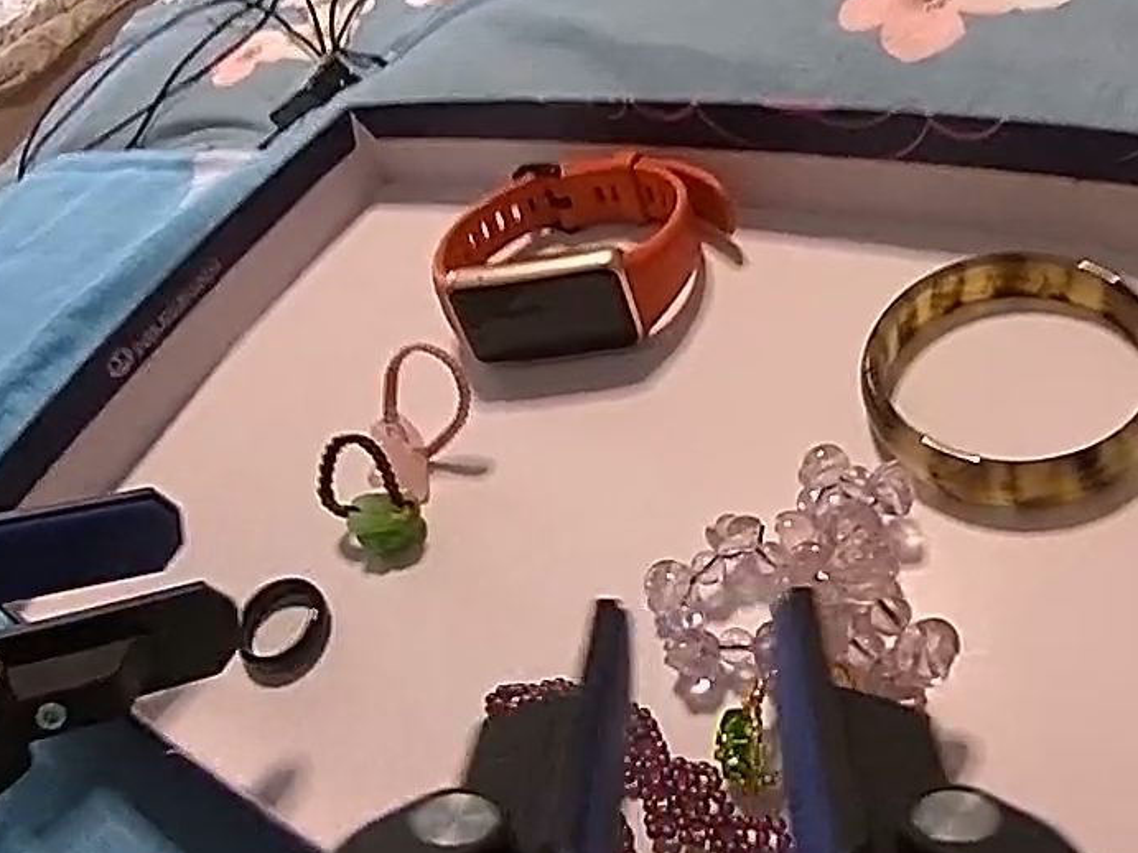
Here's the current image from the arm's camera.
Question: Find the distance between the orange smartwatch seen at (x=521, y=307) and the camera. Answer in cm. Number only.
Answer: 22

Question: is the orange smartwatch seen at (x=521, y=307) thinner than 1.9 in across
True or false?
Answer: false

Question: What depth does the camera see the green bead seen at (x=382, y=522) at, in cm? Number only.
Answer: 20

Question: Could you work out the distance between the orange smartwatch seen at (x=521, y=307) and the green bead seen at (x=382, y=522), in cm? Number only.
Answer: 6

